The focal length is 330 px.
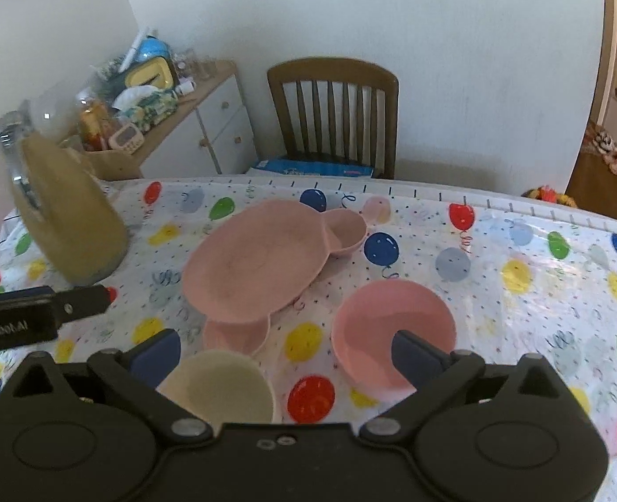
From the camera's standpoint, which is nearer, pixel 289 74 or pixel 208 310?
pixel 208 310

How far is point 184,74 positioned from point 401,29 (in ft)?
2.375

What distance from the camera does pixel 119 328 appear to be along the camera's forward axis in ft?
1.223

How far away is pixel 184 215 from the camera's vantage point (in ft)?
1.676

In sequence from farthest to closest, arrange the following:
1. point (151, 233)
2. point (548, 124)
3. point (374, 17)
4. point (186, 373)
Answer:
point (548, 124)
point (374, 17)
point (151, 233)
point (186, 373)

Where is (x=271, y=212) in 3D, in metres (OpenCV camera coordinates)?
(-0.050, -0.054, 0.449)

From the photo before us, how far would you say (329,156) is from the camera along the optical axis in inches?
46.04

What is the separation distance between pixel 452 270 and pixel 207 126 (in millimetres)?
807

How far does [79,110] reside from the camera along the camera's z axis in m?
0.583

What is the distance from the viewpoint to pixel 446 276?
371mm

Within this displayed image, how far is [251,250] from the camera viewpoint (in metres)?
0.435

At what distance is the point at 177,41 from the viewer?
96.8 centimetres

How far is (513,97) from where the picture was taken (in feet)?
2.846

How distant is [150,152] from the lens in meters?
0.678

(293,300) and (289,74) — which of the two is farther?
(289,74)

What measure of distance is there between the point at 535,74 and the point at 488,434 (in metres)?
1.198

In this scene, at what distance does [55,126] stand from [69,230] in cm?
46.9

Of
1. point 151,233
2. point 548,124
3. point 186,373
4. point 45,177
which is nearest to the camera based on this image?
point 186,373

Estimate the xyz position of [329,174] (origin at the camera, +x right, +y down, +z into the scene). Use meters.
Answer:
(0.071, -0.254, 1.070)

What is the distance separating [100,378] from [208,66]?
1.186m

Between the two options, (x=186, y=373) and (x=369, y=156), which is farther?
(x=369, y=156)

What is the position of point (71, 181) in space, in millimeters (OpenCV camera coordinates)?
(-328, -99, 366)

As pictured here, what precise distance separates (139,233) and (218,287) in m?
0.216
